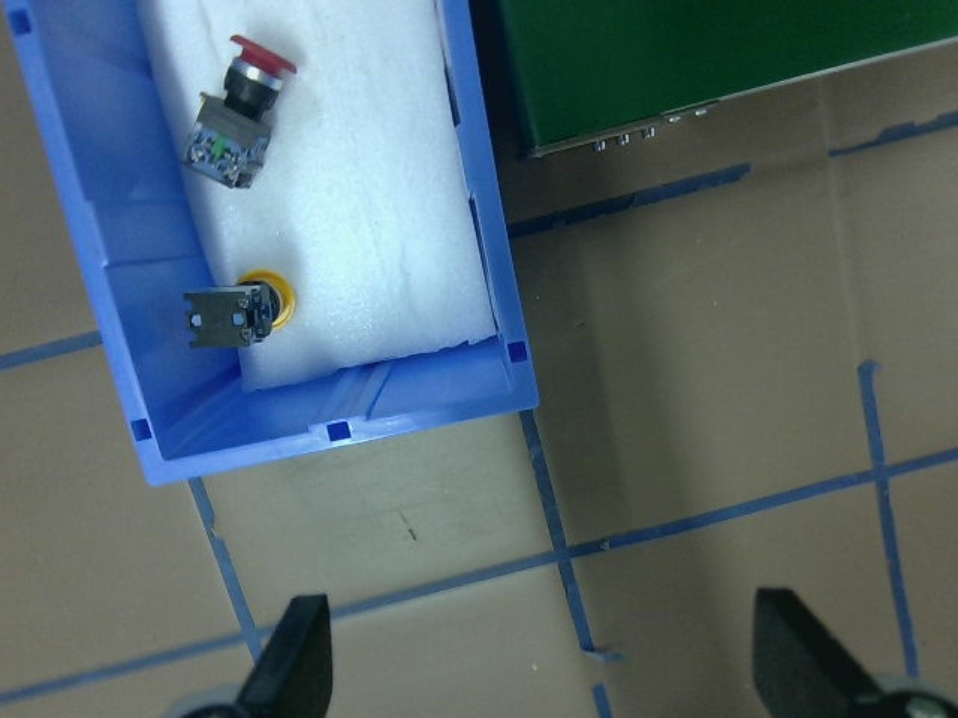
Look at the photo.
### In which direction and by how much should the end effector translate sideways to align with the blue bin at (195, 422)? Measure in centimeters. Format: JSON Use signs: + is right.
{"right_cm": -17.4}

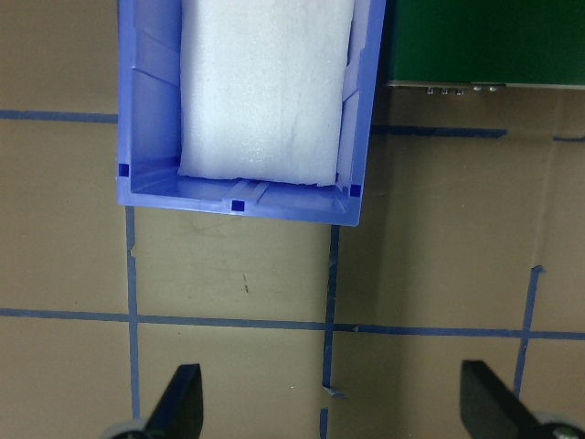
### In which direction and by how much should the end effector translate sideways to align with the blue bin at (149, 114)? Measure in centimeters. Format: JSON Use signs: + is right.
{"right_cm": -14.3}

